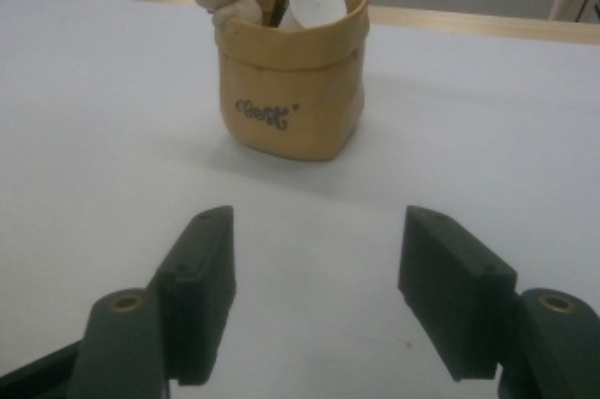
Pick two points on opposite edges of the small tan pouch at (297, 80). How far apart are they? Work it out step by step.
True size ~ 7.5 cm
Endpoints: (220, 80), (361, 80)
Size in the image = 361 - 220 = 141 px
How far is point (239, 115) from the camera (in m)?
0.212
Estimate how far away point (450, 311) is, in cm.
7.7
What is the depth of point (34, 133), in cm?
27.2
